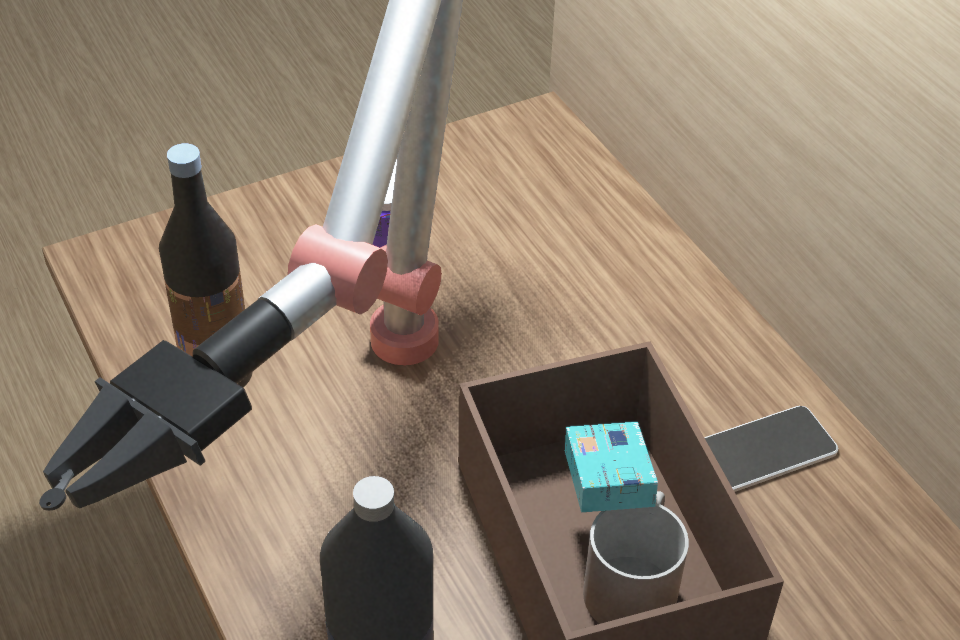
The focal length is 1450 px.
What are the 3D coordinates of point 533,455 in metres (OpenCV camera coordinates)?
(0.055, 0.140, 1.495)

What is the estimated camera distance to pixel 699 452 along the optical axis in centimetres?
136.5

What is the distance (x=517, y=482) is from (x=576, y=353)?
0.196 m

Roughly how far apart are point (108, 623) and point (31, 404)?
1.492ft

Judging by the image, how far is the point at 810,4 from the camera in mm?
1386

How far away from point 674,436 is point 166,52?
1942 millimetres

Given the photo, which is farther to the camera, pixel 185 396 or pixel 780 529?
pixel 780 529

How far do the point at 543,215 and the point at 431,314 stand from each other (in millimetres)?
248

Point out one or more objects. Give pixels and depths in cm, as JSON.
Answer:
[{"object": "mug", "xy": [635, 554], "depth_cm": 139.9}, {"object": "phone", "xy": [771, 447], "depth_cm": 150.2}]

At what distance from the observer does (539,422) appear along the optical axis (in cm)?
147.6

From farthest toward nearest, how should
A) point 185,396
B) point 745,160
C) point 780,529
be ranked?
1. point 745,160
2. point 780,529
3. point 185,396

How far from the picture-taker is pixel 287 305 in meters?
1.149

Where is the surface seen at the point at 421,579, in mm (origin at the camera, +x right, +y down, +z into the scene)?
(-45, 198, 1108)

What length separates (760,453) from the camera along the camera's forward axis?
1496 millimetres

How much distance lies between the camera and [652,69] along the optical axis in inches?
66.59

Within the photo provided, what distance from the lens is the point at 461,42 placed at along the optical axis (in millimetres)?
3084

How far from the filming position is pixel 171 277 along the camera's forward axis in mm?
1431

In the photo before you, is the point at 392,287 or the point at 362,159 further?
the point at 392,287
